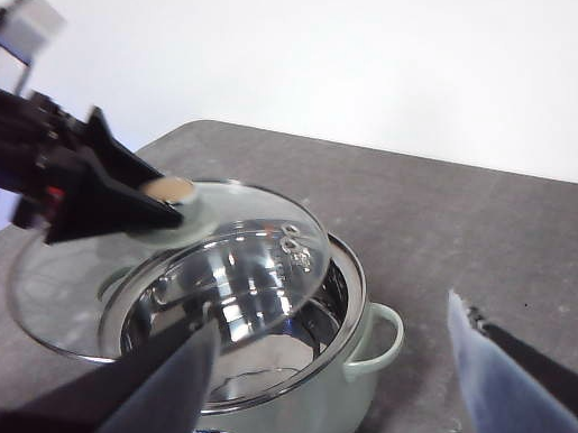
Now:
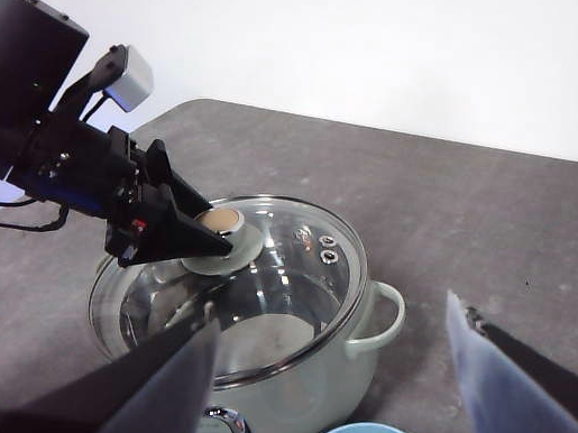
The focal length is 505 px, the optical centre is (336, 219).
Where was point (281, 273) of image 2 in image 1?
[280, 294]
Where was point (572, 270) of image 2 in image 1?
[571, 292]
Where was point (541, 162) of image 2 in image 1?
[539, 183]
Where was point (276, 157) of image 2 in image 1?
[276, 178]
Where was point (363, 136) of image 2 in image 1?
[362, 157]
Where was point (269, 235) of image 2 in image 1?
[269, 256]
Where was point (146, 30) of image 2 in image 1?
[149, 53]
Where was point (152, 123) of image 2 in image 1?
[154, 144]
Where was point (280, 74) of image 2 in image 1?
[280, 96]
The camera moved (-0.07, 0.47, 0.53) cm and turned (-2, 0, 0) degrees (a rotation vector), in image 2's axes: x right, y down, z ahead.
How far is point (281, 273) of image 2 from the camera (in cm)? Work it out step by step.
In image 1: (280, 294)
Lens distortion: small
With the camera's turn undone = (280, 294) rotated by (2, 0, 0) degrees = (280, 276)
Shift in y = 276 - 273 = 3 px, too small to triangulate
Estimated depth ≈ 53.9 cm
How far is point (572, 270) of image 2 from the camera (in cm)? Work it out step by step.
In image 1: (571, 292)
Lens distortion: small
With the camera's turn undone = (571, 292) rotated by (2, 0, 0) degrees = (570, 274)
Shift in y = 274 - 270 = 4 px, too small to triangulate
Estimated depth ≈ 59.0 cm
